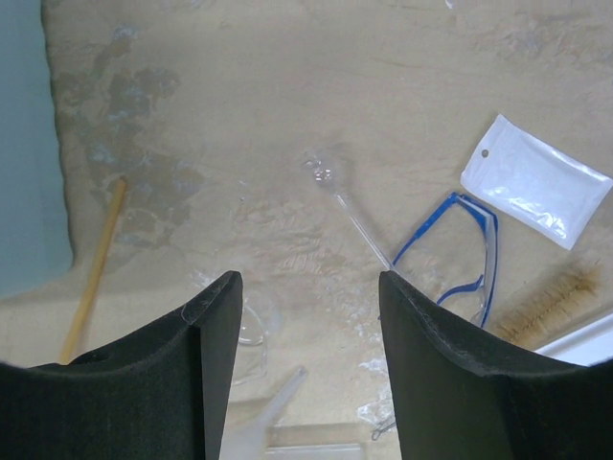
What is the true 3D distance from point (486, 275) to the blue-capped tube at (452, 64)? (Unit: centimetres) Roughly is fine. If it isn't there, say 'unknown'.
unknown
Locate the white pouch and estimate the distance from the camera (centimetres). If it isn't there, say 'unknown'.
(537, 180), 30cm
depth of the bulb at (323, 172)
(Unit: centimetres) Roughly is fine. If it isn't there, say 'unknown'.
32
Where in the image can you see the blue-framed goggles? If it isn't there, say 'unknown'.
(490, 247)
